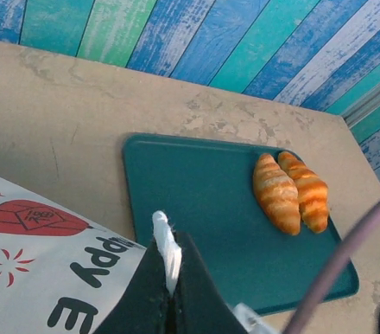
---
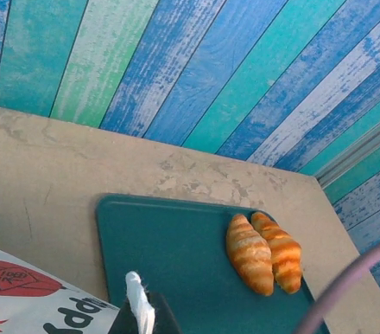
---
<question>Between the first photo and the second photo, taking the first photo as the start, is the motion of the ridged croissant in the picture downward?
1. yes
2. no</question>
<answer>1</answer>
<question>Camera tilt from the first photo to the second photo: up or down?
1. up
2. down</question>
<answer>1</answer>
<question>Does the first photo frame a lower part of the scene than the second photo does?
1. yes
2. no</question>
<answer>1</answer>
